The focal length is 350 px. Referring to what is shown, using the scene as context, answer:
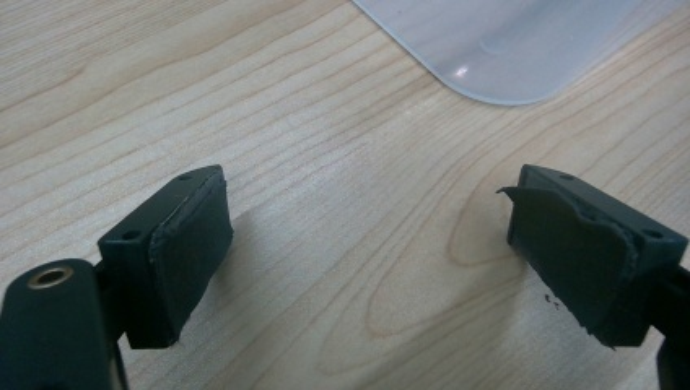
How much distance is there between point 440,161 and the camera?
113 millimetres

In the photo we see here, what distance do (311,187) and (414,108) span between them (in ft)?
0.150

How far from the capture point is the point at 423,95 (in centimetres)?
12.4

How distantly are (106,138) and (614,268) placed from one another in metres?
0.141

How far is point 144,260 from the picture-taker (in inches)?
2.40

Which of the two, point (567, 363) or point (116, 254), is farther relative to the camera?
point (567, 363)

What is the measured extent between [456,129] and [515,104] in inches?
0.95

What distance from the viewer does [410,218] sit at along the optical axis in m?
0.105

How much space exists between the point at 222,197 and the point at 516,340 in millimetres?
84

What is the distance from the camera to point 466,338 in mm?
92

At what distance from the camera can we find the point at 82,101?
12.1 centimetres

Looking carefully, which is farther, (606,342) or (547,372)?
(547,372)

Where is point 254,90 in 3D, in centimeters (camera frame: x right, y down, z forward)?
(-3.2, -3.7, 12.4)

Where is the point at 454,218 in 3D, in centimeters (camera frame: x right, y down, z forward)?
(3.3, 0.7, 10.5)

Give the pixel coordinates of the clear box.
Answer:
[503, 49]

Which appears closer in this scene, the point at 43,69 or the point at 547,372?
the point at 547,372

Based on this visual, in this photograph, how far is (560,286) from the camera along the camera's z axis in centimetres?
7.7

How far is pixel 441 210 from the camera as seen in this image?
10.6 cm
